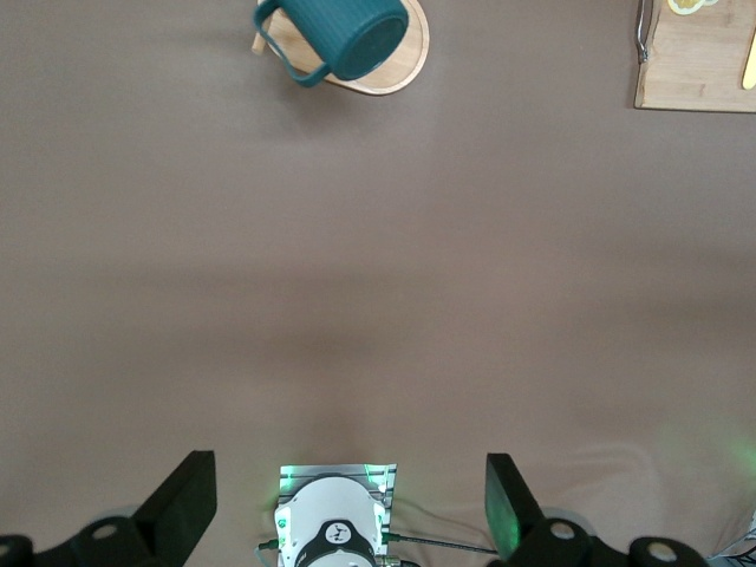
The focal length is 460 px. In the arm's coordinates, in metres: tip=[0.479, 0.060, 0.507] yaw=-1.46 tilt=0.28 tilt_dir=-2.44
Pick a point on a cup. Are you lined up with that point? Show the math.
Cup: at (352, 34)
Going straight down, the gripper lands at: (314, 219)
Error right in the image ≈ 0.031 m
Error up in the image ≈ 0.183 m
Image right, in the arm's axes = (cos(yaw), sin(yaw)) = (cos(-1.46), sin(-1.46)) = (0.111, -0.994)
Image up, in the arm's axes = (-sin(yaw), cos(yaw)) = (0.994, 0.111)
Move = error right · image right + error up · image up = 0.031 · (0.111, -0.994) + 0.183 · (0.994, 0.111) = (0.185, -0.011) m
Goal = tip + move = (0.479, 0.060) + (0.185, -0.011) = (0.664, 0.049) m
Length of the move = √(0.185² + (-0.011)²) = 0.185 m
Lined up (within 0.02 m)? 0.185 ≥ 0.02, so no
